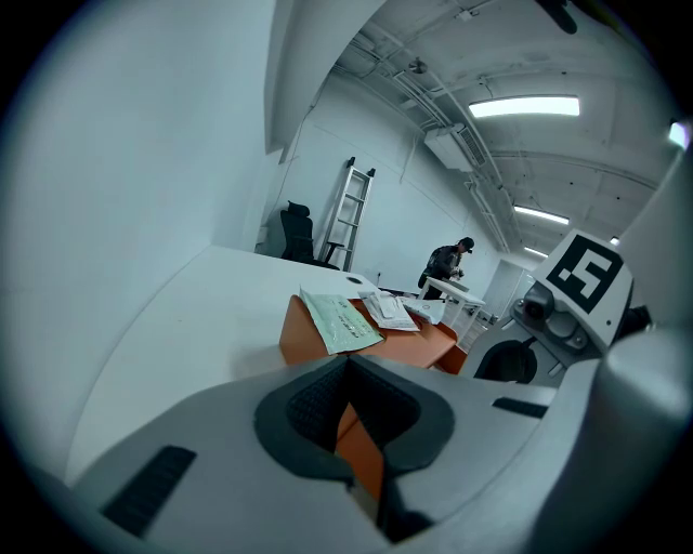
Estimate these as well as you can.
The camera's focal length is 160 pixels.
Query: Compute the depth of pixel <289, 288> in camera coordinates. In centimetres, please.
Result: 38.8 cm
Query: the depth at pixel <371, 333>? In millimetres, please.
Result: 184 mm
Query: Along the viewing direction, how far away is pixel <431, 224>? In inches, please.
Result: 128.7 in
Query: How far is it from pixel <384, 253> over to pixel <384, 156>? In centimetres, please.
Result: 171.8 cm
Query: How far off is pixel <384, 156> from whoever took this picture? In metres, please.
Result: 2.307 m
